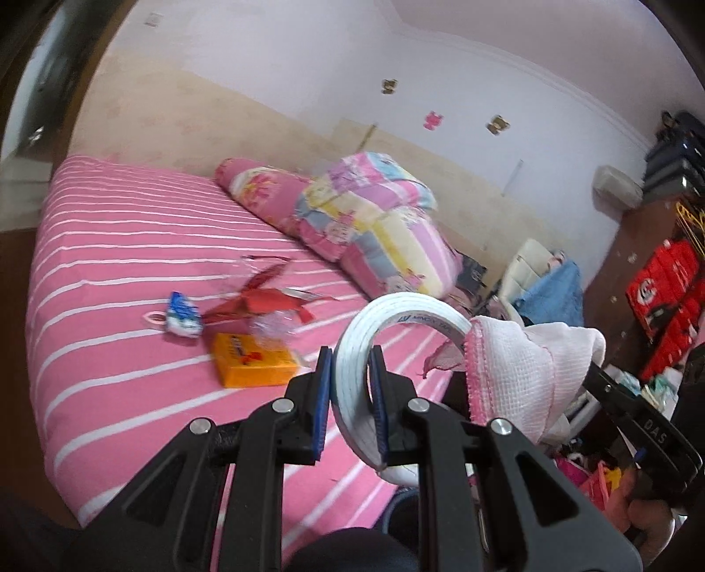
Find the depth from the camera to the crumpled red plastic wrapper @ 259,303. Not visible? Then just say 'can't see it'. 292 mm
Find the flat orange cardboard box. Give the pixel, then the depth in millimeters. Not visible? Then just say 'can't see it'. 251,360, 336 mm
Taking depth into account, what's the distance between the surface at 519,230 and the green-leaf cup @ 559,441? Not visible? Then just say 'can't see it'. can't see it
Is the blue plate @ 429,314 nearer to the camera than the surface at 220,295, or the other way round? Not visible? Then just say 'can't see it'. can't see it
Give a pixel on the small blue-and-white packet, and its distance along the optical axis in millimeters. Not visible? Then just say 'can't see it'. 183,317, 335 mm
